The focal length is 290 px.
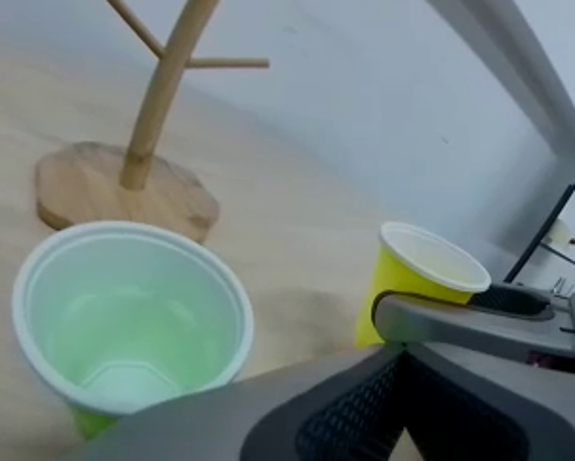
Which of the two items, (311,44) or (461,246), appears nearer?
(311,44)

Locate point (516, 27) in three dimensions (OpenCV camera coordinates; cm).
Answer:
(71.9, -70.3, 61.2)

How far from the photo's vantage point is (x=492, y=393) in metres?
0.059

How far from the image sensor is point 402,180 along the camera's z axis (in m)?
1.012

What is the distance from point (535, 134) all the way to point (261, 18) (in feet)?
4.300

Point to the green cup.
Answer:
[128,326]

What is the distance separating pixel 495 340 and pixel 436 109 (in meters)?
1.005

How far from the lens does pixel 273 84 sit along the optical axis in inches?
30.16

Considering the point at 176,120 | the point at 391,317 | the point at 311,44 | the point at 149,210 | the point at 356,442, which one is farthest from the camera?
the point at 311,44

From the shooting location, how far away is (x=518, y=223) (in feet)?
4.348

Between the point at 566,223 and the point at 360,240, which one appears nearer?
the point at 360,240

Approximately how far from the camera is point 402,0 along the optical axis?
649 mm

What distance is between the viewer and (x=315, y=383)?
8.3cm

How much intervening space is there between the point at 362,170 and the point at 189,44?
833 millimetres

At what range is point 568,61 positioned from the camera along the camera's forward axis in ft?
2.091

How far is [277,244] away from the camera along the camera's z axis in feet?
0.990

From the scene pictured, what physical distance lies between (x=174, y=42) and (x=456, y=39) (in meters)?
0.959

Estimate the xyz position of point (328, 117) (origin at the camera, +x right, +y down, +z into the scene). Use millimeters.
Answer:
(109, -343, 840)
